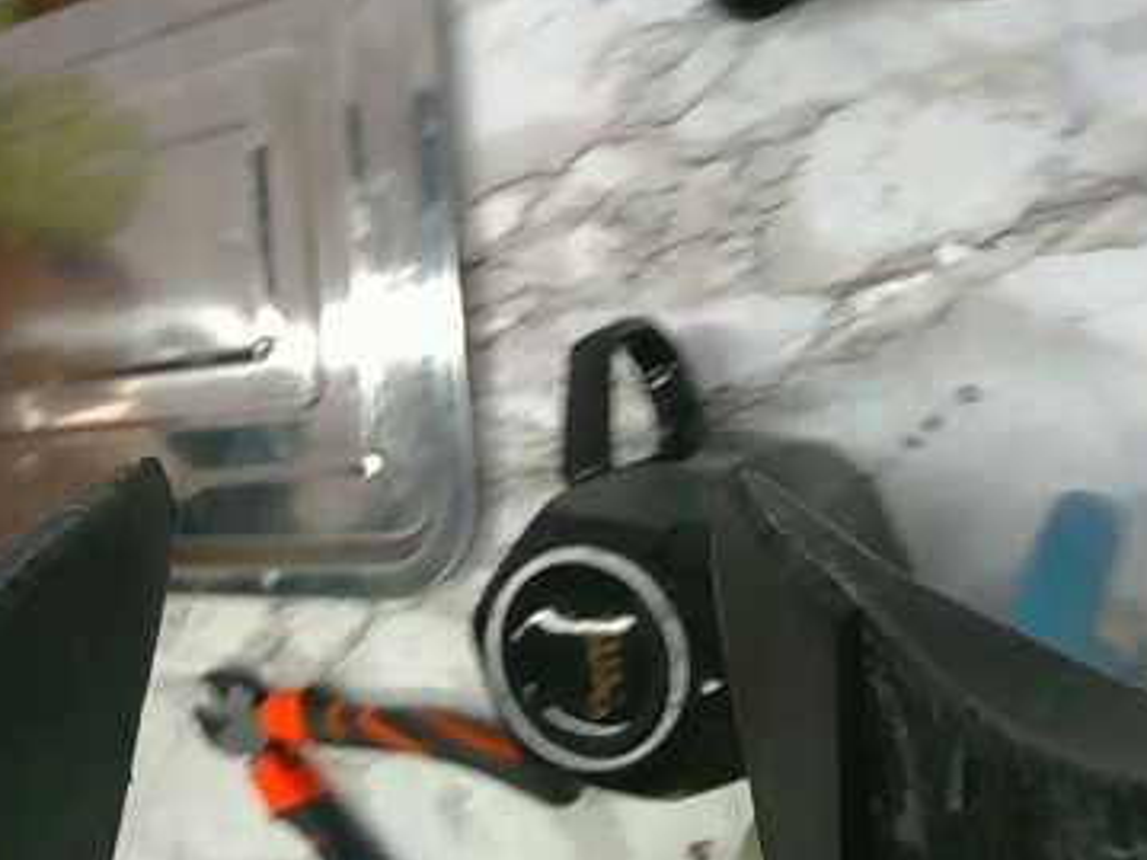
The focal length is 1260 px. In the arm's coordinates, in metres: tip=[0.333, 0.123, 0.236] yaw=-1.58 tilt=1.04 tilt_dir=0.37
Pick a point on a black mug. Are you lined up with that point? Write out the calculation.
Black mug: at (618, 666)
Going straight down, the gripper lands at: (913, 448)
Gap right in the image ≈ -0.035 m
Gap up in the image ≈ -0.042 m
Image right, in the arm's axes = (cos(yaw), sin(yaw)) = (cos(-1.58), sin(-1.58)) = (-0.009, -1.000)
Image up, in the arm's axes = (-sin(yaw), cos(yaw)) = (1.000, -0.009)
Move = gap right · image right + gap up · image up = -0.035 · (-0.009, -1.000) + (-0.042) · (1.000, -0.009) = (-0.042, 0.035) m
New position = tip + move = (0.333, 0.123) + (-0.042, 0.035) = (0.291, 0.158) m
Length of the move = √((-0.042)² + 0.035²) = 0.055 m
Lined up (within 0.02 m)? 0.055 ≥ 0.02, so no
